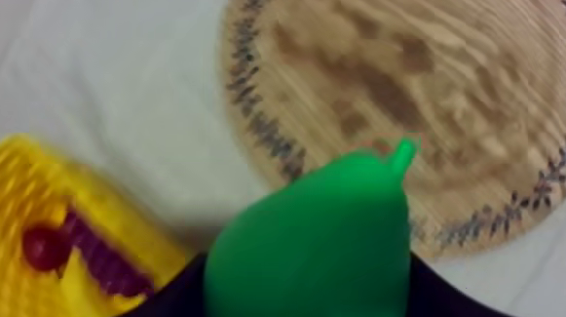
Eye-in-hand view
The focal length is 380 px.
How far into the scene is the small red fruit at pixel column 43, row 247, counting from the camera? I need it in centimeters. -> 29.2 cm
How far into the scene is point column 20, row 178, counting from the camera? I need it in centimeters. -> 25.9 cm
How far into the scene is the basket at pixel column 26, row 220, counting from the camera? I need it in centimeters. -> 28.9 cm
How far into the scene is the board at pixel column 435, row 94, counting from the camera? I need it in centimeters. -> 27.0 cm
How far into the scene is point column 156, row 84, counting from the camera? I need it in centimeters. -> 31.8 cm
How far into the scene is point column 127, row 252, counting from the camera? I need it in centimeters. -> 20.3 cm
